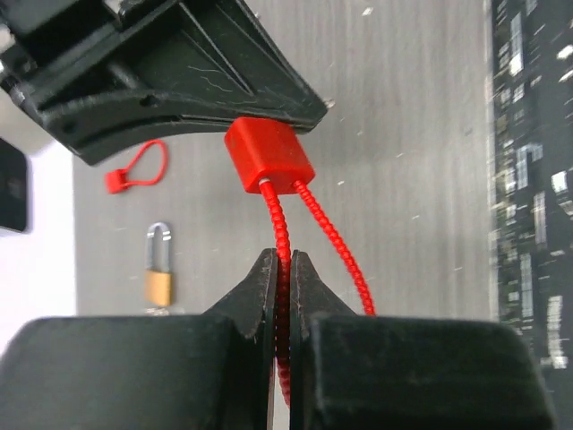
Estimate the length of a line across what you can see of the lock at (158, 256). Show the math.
True span: about 11.7 cm
Opposite edges: (158, 222), (158, 305)
Span in the image = 305 - 222 = 83 px
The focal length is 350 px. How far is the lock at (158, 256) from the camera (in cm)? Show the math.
Distance from the camera = focal length * true span / span in the image = 350 * 11.7 / 83 = 49.3 cm
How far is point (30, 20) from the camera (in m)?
0.12
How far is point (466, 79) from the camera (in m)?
0.27
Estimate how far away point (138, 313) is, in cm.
54.1
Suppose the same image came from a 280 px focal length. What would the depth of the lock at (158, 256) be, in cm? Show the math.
Distance from the camera = focal length * true span / span in the image = 280 * 11.7 / 83 = 39.5 cm
